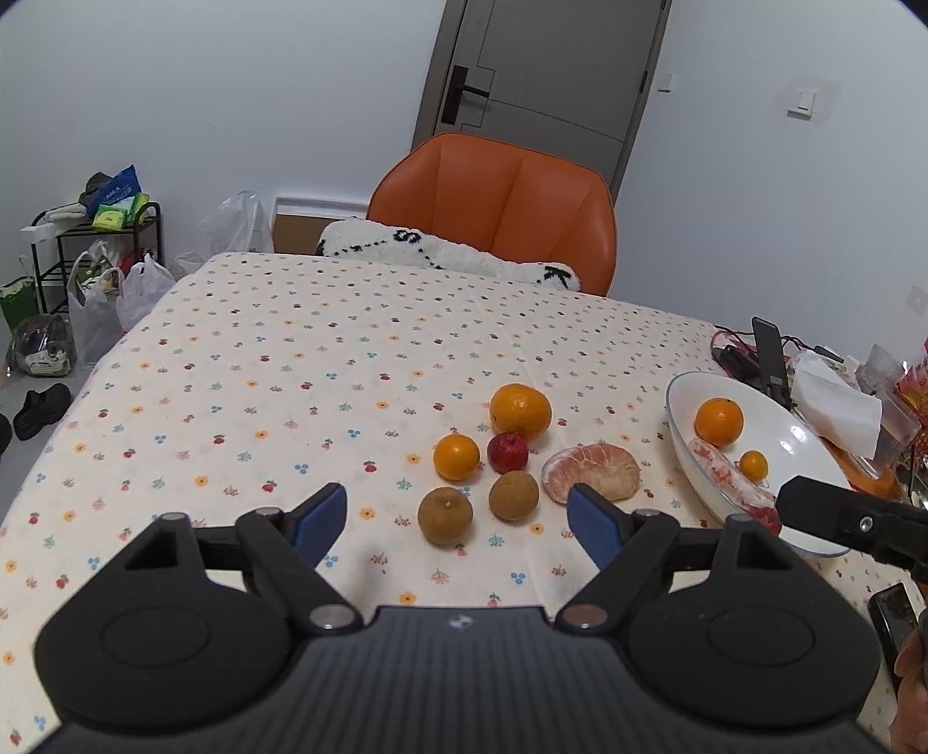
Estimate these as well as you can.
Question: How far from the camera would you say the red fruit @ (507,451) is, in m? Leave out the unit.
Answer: 0.239

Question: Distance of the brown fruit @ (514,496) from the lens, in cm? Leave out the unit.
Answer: 21.2

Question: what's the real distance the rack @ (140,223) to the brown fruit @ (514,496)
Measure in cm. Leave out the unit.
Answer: 169.6

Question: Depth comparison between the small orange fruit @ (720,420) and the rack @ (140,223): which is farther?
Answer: rack

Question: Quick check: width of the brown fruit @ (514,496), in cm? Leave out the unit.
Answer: 2.7

